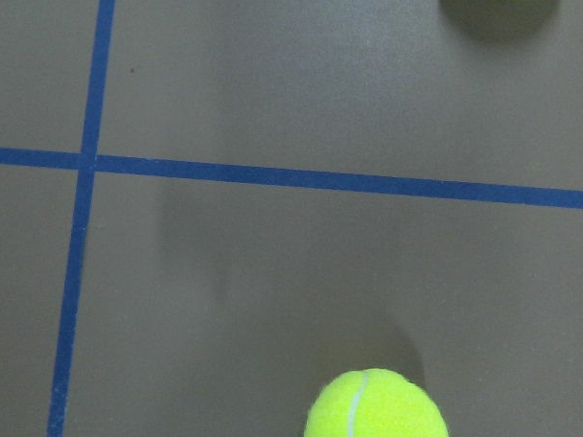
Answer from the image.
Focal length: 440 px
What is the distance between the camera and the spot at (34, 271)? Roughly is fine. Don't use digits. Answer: twenty-four centimetres
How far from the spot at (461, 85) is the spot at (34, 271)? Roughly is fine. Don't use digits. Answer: twenty-five centimetres
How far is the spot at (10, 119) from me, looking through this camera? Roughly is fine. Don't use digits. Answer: twenty-four centimetres
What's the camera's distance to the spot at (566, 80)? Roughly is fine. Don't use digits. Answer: twenty-four centimetres
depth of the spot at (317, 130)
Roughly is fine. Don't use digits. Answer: twenty-four centimetres
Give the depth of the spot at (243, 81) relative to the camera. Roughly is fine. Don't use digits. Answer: twenty-four centimetres
